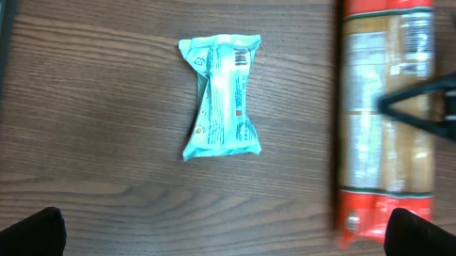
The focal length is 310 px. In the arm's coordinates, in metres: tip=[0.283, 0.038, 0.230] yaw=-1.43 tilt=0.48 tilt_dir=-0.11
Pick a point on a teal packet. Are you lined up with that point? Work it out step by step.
Teal packet: at (220, 55)
Spot straight below the gripper: (191, 152)
Error right in the picture ≈ 0.027 m
Error up in the picture ≈ 0.097 m
Picture right, in the arm's axes = (cos(yaw), sin(yaw)) = (cos(-1.43), sin(-1.43)) = (0.140, -0.990)
Picture up, in the arm's axes = (-sin(yaw), cos(yaw)) = (0.990, 0.140)
Move = error right × picture right + error up × picture up = 0.027 × (0.140, -0.990) + 0.097 × (0.990, 0.140) = (0.100, -0.013) m
New position = tip + move = (0.283, 0.038) + (0.100, -0.013) = (0.383, 0.025) m
Length of the move = √(0.100² + (-0.013)²) = 0.101 m
Lined up (within 0.02 m)? 0.101 ≥ 0.02, so no
